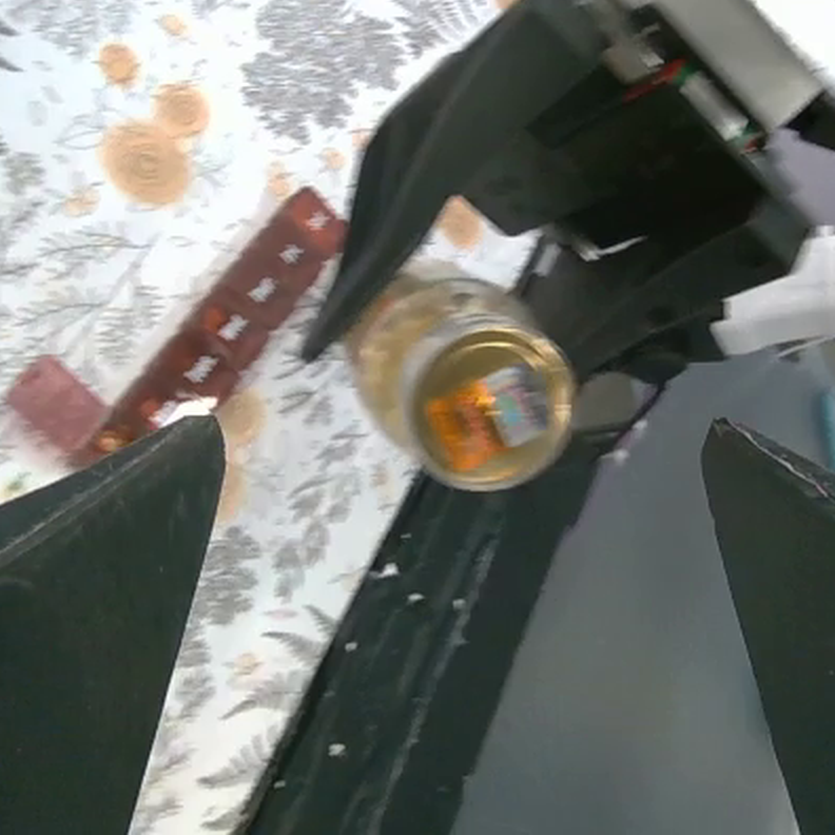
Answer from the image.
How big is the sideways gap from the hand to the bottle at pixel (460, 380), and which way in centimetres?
left: 0.1
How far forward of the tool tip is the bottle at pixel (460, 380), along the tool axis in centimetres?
2.9
